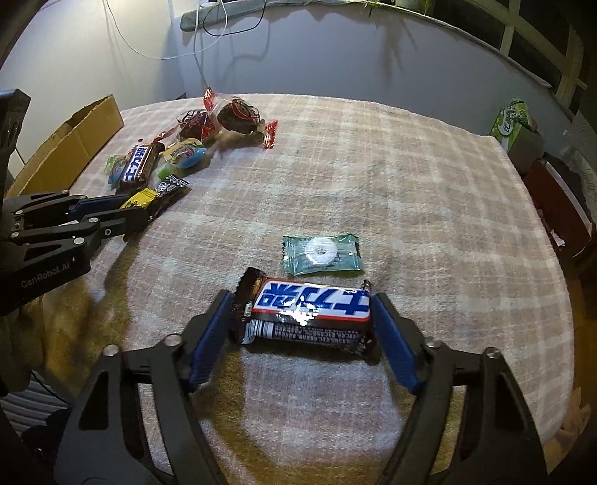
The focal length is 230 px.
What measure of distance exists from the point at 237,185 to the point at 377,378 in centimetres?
16.3

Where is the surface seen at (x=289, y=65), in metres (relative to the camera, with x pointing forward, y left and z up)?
(0.565, 0.034, 0.521)

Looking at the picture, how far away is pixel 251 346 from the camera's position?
0.346 feet

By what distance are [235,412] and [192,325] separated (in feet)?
0.177

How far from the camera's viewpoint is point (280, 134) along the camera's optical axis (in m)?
0.218

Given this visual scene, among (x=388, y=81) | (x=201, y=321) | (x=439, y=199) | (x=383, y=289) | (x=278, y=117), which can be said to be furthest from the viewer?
(x=388, y=81)

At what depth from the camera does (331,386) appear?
9.4 cm

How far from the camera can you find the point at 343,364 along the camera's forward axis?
100 millimetres

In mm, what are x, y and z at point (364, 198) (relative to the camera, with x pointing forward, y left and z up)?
(166, -48, 28)

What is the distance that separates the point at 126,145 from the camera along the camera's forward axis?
227mm

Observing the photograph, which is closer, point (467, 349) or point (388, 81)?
point (467, 349)

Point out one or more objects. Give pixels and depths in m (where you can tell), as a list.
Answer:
- mint sachet [322, 254]: 0.131 m
- cardboard box [71, 146]
- chocolate bar [308, 312]: 0.096 m

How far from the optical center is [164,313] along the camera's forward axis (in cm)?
11.3

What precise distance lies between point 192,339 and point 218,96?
0.218 meters

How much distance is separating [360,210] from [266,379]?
124mm

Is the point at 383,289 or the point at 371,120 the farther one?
the point at 371,120

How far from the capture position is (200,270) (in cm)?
13.0

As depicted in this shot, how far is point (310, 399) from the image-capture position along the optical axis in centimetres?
9.0
